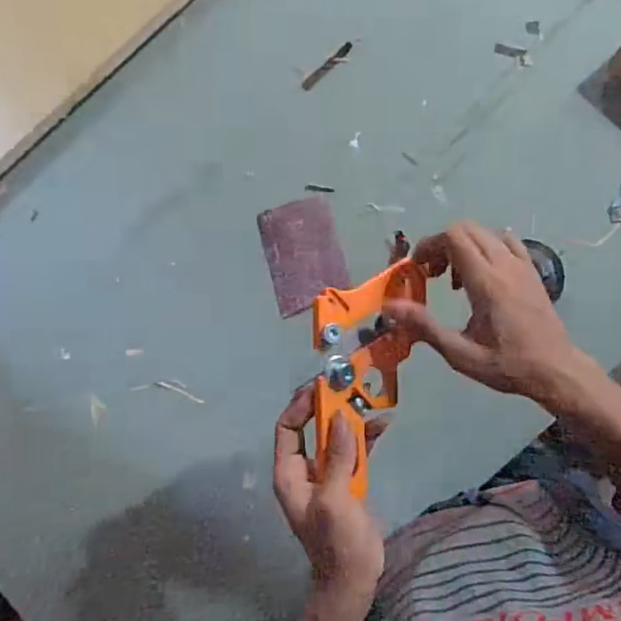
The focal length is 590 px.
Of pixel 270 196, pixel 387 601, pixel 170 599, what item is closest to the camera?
pixel 387 601

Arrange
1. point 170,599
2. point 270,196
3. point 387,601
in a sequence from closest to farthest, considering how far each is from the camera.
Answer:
point 387,601 → point 170,599 → point 270,196

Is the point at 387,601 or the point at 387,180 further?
the point at 387,180

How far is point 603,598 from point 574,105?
0.56 m

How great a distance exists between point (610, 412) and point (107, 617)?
55.9cm

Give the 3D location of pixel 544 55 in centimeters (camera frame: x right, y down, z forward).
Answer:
(27.6, -29.4, 70.1)

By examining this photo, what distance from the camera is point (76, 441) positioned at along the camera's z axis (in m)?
0.69

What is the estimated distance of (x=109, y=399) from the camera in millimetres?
697

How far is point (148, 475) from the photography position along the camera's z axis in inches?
26.67

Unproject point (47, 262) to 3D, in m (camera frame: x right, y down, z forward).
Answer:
(-0.306, -0.051, 0.733)

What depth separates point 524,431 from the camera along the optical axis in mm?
683

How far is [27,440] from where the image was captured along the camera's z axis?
2.301 feet

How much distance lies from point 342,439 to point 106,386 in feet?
1.29

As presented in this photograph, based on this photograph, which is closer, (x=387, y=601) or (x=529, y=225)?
(x=387, y=601)

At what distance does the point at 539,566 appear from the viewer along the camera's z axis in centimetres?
36.9

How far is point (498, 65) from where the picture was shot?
2.302 ft

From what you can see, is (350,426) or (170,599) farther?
(170,599)

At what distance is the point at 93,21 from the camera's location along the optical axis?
35.12 inches

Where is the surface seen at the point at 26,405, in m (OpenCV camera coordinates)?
(-0.330, 0.115, 0.713)

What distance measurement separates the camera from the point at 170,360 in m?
0.70

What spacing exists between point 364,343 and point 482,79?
1.422ft

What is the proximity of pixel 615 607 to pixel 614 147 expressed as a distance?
533 millimetres

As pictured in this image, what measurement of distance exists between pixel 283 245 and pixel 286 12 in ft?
0.94
